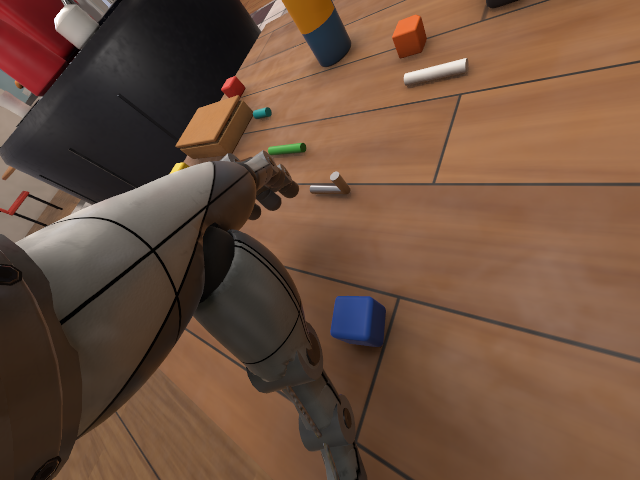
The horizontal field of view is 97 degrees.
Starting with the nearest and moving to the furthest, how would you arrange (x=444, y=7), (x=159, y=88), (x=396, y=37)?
1. (x=396, y=37)
2. (x=444, y=7)
3. (x=159, y=88)

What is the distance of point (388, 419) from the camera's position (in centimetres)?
18.1

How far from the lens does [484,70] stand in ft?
0.864

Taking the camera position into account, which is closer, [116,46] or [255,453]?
[255,453]

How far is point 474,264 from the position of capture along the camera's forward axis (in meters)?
0.194

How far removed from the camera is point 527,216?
19.0cm

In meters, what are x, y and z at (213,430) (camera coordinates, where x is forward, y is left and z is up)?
(1.218, 0.455, -0.814)

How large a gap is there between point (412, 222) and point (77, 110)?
2378mm

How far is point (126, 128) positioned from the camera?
6.421 ft

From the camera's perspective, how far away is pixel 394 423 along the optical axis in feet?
0.585

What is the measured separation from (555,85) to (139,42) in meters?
2.312

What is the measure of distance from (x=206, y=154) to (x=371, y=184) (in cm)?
34.6

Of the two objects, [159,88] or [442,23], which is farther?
[159,88]

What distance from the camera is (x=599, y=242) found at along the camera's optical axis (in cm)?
16.4

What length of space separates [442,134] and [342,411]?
239mm

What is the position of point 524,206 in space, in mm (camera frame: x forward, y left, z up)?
(194, -139, 23)

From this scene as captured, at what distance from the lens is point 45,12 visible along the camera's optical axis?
6.318 feet

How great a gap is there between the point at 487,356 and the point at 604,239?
0.094 meters

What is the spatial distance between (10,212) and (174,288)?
6.280 metres

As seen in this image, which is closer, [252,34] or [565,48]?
[565,48]

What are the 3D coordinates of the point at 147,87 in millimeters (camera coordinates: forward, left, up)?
(1888, 1142, 1010)

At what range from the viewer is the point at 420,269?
8.38 inches

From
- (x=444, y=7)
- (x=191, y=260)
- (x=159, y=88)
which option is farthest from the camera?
(x=159, y=88)
